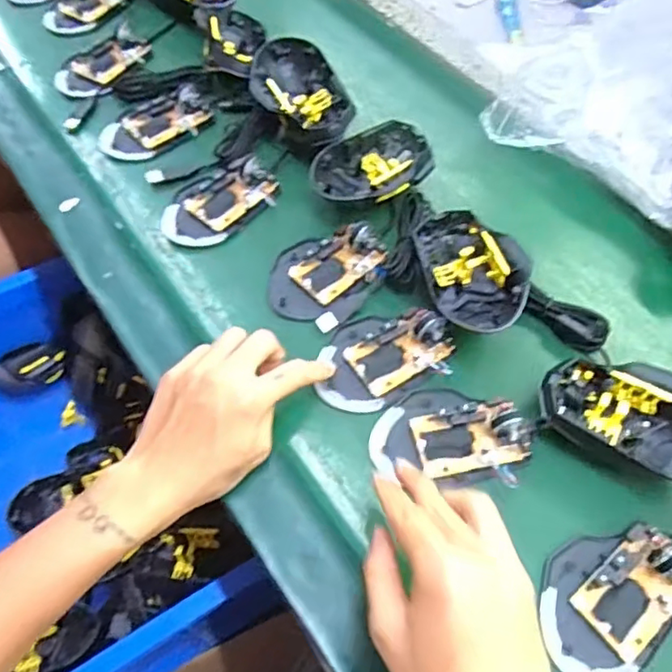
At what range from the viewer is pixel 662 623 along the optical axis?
13.91 inches

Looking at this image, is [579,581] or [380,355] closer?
[579,581]

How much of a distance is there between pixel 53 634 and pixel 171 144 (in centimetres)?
51.1

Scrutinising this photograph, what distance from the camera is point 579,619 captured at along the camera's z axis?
1.171 ft

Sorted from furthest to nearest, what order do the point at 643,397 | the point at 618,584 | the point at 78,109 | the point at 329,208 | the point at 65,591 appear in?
the point at 78,109 > the point at 329,208 > the point at 643,397 > the point at 618,584 > the point at 65,591

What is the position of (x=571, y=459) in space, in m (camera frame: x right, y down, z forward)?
(0.168, 0.088, 0.421)

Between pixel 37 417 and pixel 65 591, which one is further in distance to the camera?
pixel 37 417

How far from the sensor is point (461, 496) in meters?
0.33

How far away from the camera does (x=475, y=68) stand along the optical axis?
2.125 ft

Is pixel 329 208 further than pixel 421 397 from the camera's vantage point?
Yes

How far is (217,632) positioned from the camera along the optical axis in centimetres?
62.9

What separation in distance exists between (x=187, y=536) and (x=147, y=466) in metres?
0.26

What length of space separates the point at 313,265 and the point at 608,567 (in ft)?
0.99

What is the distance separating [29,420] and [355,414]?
529 mm

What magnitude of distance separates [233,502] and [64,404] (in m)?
0.47

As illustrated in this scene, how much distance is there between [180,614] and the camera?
1.662ft

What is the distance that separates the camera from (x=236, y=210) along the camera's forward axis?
521 mm

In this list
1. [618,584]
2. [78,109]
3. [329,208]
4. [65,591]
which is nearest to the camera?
[65,591]

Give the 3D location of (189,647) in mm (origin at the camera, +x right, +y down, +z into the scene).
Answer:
(-154, 326, 617)

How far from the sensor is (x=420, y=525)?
1.027 ft

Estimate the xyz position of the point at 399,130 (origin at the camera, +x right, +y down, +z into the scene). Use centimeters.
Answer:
(5.8, -18.8, 53.9)

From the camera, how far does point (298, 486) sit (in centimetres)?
39.7

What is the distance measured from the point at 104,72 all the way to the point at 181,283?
0.911 ft
